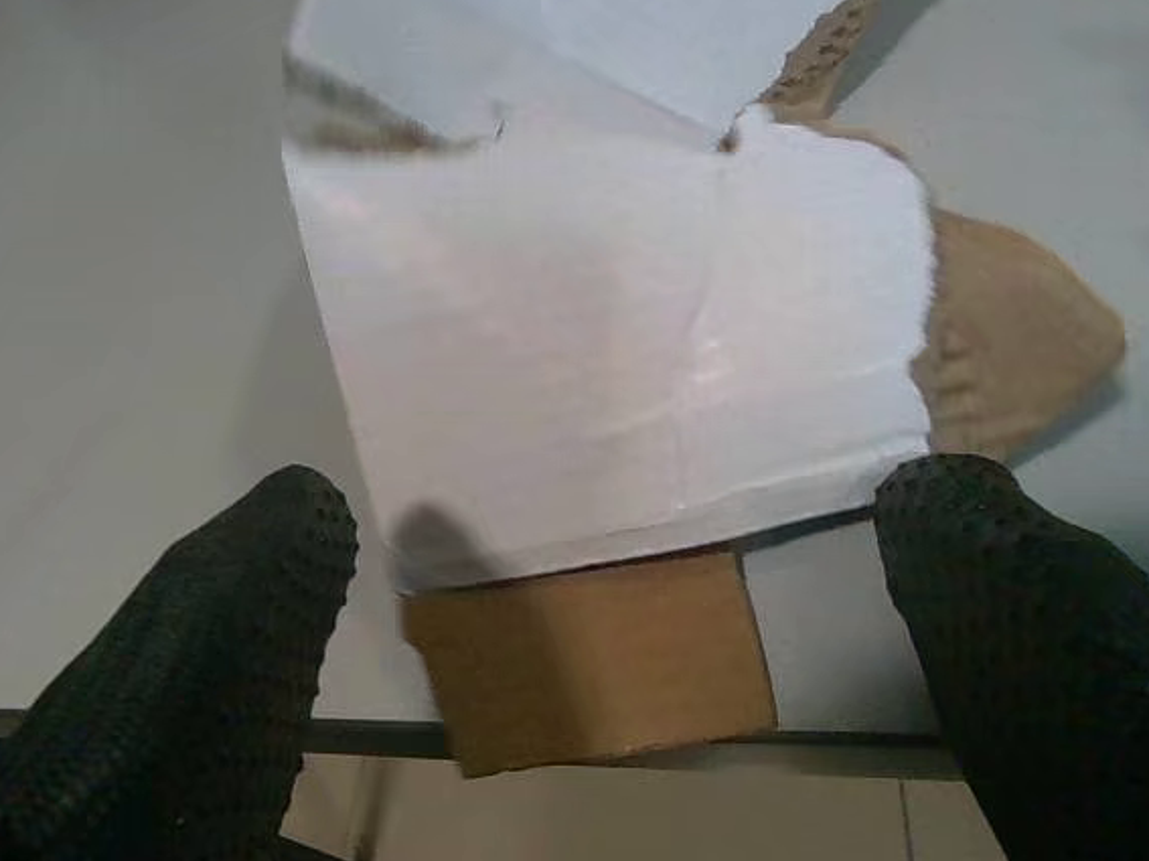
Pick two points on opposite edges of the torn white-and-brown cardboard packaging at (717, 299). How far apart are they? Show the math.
Physical size ≈ 9.3 cm
Edge pixels: (346, 394), (997, 228)
Apparent size = √((997 - 346)² + (394 - 228)²) = 672 px
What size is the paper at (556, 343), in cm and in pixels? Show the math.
Physical size ≈ 8.1 cm
Edge pixels: (338, 368), (926, 301)
Apparent size = √((926 - 338)² + (368 - 301)²) = 592 px
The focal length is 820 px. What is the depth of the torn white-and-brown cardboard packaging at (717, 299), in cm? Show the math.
Distance = focal length × physical size / apparent size = 820 × 9.3 / 672 = 11.3 cm
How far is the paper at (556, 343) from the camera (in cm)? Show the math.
Distance = focal length × physical size / apparent size = 820 × 8.1 / 592 = 11.2 cm
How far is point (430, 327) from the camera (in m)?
0.120
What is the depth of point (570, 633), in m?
0.103
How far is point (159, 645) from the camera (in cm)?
6.4
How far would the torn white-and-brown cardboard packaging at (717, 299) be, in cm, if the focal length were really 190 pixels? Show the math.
Distance = focal length × physical size / apparent size = 190 × 9.3 / 672 = 2.6 cm
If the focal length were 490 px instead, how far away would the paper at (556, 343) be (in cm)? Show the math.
Distance = focal length × physical size / apparent size = 490 × 8.1 / 592 = 6.7 cm
